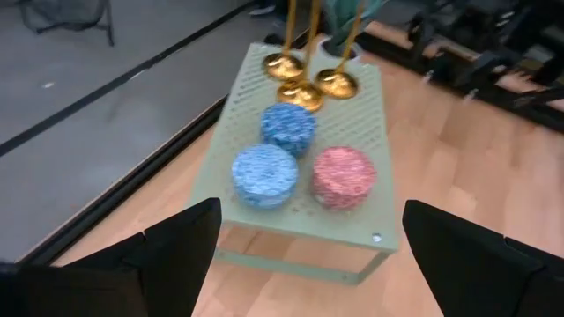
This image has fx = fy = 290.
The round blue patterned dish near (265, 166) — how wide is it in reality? 6.2 centimetres.
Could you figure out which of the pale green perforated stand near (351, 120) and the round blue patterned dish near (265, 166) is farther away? The pale green perforated stand.
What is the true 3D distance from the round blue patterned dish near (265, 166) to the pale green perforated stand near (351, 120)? 17.3 centimetres.
